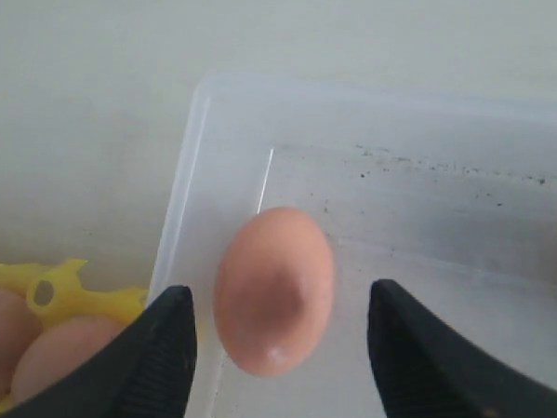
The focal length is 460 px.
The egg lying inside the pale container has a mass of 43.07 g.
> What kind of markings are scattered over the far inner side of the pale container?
Small dark specks
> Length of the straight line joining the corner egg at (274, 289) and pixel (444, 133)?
3.6 inches.
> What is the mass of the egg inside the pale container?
The egg inside the pale container has a mass of 43.07 g.
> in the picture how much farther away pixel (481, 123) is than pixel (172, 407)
3.1 inches.
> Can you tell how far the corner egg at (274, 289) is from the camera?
6.1 inches.
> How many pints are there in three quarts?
Six pints
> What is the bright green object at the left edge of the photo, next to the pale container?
The brightly coloured object at the left edge is yellow, not green, and it has a looped part with a hole.
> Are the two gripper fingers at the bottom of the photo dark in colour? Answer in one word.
Yes
